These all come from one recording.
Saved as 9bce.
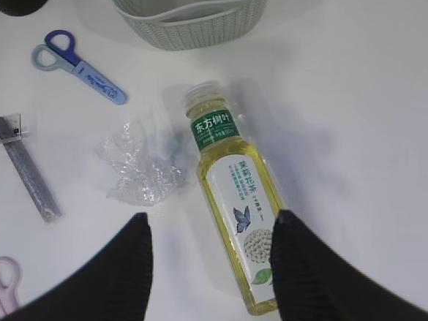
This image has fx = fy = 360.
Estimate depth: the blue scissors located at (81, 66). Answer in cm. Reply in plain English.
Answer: Its depth is about 39.2 cm.
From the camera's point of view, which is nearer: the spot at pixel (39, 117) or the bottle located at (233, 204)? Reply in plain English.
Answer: the bottle located at (233, 204)
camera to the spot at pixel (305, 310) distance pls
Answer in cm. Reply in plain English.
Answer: Its depth is about 8.9 cm.
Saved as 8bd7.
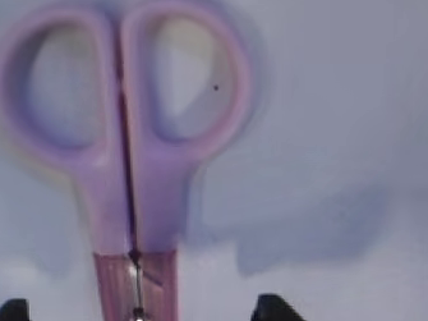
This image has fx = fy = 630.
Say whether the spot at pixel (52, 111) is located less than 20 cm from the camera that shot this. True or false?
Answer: True.
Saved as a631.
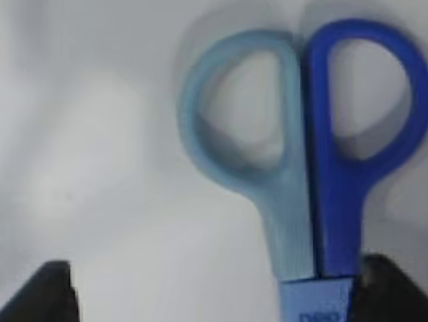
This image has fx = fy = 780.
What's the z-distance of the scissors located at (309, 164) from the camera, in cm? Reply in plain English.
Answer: 16.7 cm.
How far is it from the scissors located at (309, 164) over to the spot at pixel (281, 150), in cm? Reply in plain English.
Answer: About 0.7 cm, straight-line.
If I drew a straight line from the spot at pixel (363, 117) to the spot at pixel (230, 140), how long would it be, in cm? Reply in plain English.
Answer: 2.9 cm or so.
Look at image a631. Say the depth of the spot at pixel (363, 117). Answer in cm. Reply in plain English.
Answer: I'd estimate 16.7 cm.
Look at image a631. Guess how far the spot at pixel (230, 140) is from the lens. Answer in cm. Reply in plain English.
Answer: About 16.8 cm.
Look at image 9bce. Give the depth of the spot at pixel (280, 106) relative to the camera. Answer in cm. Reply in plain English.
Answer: 37.2 cm, roughly.
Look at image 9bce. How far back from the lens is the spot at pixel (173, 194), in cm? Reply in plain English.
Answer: Somewhere near 36.7 cm.
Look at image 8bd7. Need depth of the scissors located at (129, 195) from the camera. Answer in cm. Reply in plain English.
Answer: Somewhere near 14.1 cm.
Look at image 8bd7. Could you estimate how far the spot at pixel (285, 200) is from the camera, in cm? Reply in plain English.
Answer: Around 14.6 cm.
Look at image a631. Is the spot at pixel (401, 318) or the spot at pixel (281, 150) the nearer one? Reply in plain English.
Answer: The spot at pixel (401, 318), by the look of it.
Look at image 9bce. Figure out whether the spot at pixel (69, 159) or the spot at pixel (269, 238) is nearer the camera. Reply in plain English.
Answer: The spot at pixel (269, 238), it seems.
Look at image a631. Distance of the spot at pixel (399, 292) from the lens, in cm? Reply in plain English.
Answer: Estimated at 10.5 cm.
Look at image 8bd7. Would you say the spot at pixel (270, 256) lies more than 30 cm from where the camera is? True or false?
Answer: False.
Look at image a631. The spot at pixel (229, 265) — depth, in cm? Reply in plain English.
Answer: 17.5 cm from the camera.
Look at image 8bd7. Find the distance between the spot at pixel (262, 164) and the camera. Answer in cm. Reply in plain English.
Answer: 14.3 cm or so.
